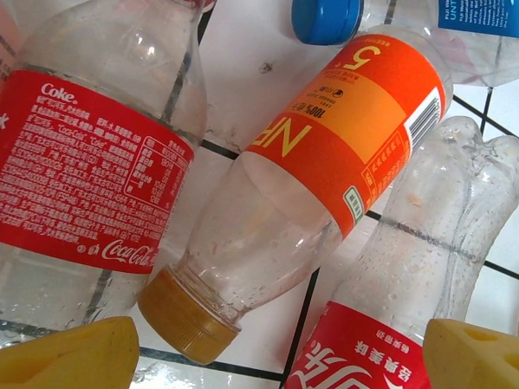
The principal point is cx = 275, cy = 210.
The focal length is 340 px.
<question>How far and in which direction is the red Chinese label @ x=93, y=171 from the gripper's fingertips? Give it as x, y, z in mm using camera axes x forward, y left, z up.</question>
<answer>(-1, 51, 45)</answer>
